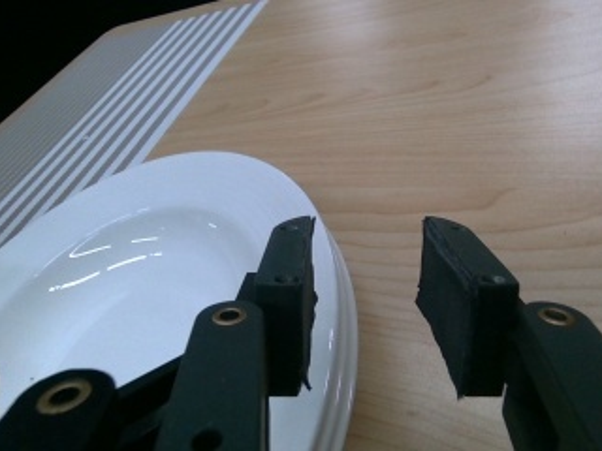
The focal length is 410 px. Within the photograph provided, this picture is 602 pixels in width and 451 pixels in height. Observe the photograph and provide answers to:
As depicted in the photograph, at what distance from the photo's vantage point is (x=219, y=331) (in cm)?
6.7

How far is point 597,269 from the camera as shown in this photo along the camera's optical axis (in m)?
0.15

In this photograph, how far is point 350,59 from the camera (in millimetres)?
325

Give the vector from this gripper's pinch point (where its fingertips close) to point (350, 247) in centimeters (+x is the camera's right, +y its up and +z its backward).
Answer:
(0.7, -0.4, -9.4)

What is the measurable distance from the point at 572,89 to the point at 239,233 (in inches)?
7.74

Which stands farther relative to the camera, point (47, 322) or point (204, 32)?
point (204, 32)

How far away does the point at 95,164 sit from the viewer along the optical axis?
1.221 feet

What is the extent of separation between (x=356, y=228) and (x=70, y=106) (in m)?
0.43

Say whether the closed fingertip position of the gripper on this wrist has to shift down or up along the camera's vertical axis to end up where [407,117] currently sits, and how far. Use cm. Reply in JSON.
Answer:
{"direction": "up", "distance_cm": 7.4}

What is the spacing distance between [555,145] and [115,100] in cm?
42.8

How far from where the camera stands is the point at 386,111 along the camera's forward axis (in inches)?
10.38

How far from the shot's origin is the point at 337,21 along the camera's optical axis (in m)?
0.38

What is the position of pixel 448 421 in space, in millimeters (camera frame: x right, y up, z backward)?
(52, -69, -139)

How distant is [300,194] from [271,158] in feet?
0.41

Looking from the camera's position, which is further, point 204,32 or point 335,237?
point 204,32

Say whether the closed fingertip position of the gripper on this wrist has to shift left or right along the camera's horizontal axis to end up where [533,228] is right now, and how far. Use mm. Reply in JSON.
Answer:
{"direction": "right", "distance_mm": 84}

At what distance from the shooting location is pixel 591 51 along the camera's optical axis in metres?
0.23

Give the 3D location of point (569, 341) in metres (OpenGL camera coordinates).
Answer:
(0.042, -0.018, -0.061)

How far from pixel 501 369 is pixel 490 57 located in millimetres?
246

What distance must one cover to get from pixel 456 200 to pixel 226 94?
0.24m

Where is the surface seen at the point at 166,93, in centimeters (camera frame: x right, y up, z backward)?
(-13.2, 13.2, -41.7)

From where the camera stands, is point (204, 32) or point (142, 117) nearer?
point (142, 117)

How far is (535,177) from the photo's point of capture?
18.8cm

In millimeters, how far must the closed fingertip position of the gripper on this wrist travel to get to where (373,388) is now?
74

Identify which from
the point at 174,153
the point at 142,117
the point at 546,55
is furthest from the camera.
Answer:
the point at 142,117

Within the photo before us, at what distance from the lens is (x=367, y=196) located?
0.728ft

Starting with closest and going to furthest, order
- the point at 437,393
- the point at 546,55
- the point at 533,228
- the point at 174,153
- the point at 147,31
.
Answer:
the point at 437,393 → the point at 533,228 → the point at 546,55 → the point at 174,153 → the point at 147,31
